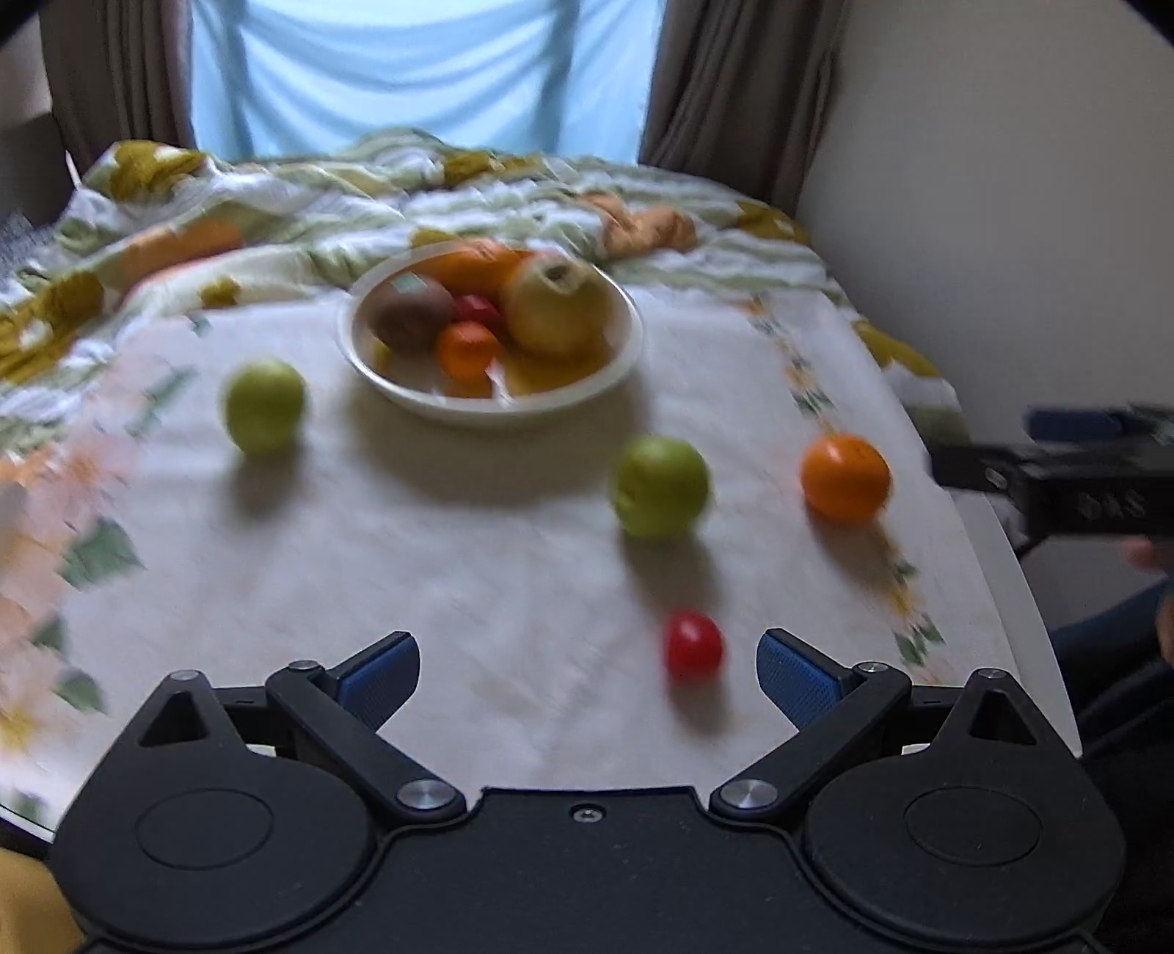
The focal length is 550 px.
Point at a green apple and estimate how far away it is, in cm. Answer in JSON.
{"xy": [662, 475], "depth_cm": 25.4}
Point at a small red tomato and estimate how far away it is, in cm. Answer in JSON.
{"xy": [695, 647], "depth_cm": 22.7}
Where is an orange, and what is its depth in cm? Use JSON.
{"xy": [845, 478], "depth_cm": 28.8}
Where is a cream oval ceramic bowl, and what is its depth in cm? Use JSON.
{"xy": [417, 372], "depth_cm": 32.5}
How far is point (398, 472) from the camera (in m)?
0.286
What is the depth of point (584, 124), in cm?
126.5
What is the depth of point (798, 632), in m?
0.263
